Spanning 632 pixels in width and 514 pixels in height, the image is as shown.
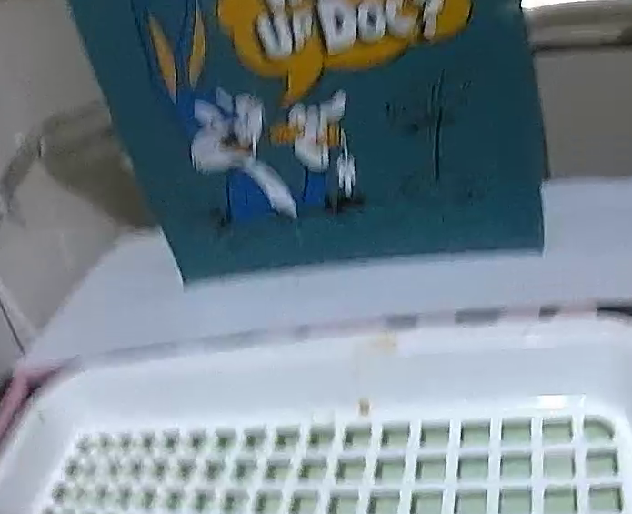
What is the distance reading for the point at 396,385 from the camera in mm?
216

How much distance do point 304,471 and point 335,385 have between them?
1.51 inches

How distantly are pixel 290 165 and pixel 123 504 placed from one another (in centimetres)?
21.9

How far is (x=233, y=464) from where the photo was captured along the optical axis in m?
0.22

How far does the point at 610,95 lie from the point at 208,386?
35.6cm

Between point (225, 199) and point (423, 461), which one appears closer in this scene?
point (423, 461)

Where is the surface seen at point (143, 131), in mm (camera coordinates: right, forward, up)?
(-116, 359, 88)

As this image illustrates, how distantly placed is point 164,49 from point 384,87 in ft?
0.46

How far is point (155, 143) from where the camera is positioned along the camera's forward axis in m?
0.36

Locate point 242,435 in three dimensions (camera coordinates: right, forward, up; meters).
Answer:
(-0.034, 0.235, -0.076)

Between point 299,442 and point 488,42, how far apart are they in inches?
8.62

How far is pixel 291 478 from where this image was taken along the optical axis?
206mm

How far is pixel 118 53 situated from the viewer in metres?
0.33

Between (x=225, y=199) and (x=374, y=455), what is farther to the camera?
(x=225, y=199)

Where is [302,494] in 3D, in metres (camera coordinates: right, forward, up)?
(-0.007, 0.197, -0.088)

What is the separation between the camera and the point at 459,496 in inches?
6.84

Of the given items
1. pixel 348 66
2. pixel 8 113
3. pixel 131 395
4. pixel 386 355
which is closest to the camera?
pixel 386 355

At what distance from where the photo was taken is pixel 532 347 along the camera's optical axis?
7.67 inches

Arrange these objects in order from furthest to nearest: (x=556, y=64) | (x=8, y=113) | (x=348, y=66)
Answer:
1. (x=8, y=113)
2. (x=556, y=64)
3. (x=348, y=66)

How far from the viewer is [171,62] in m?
0.33

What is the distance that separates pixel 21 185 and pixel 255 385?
1.197 feet

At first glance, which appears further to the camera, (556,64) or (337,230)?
(556,64)

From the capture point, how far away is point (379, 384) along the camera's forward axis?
21.9 cm
